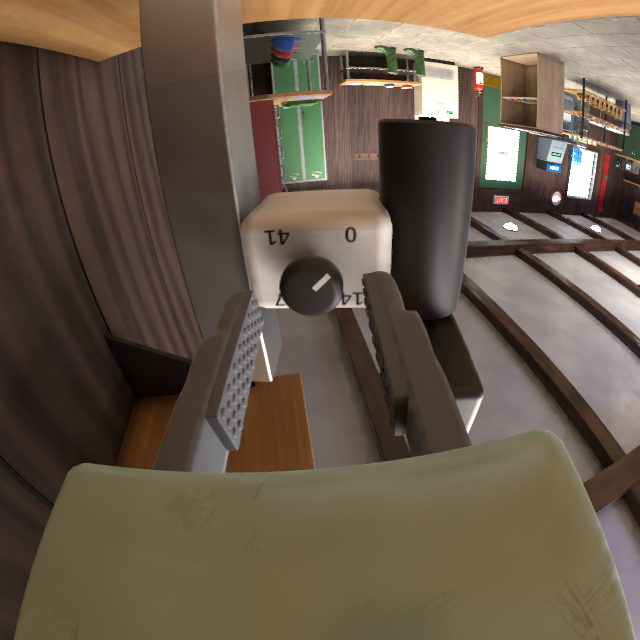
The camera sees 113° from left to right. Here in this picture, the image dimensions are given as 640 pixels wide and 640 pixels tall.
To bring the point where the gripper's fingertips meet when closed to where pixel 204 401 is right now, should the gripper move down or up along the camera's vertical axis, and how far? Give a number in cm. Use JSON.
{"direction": "down", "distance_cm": 3.5}

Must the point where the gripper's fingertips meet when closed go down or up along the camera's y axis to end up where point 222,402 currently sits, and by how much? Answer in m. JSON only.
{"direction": "down", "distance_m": 0.036}

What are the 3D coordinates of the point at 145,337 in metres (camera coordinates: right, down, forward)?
(-0.261, 0.026, 0.437)

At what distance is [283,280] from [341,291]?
0.076 feet

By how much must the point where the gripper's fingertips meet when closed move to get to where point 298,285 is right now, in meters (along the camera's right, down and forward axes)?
(-0.005, 0.002, -0.009)

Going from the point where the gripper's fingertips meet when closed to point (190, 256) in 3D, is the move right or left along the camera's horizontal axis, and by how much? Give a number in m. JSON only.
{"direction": "left", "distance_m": 0.064}

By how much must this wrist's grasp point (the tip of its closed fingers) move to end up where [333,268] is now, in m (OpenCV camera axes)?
(0.009, -0.005, -0.010)

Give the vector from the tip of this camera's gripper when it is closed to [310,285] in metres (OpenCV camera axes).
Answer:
(0.000, 0.002, -0.009)

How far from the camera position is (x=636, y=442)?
1226 millimetres

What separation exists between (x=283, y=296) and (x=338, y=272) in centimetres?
2.4

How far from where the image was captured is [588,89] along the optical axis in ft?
9.176

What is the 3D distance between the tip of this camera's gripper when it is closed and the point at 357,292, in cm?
2.7

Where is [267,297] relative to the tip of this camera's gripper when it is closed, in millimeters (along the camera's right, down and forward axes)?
(-22, 4, 23)

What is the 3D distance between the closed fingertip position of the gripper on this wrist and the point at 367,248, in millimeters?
29

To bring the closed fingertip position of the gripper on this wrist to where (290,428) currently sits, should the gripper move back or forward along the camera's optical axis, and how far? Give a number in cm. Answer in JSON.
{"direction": "forward", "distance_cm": 20.2}

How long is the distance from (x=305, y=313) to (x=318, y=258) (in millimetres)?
24

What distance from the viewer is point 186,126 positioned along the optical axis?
0.120 m

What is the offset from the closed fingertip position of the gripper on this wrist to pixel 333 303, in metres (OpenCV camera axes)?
(0.009, 0.009, -0.005)

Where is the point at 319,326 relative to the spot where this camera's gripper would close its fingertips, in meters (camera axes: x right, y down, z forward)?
(0.000, 0.065, 2.361)

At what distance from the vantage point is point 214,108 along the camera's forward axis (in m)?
0.115
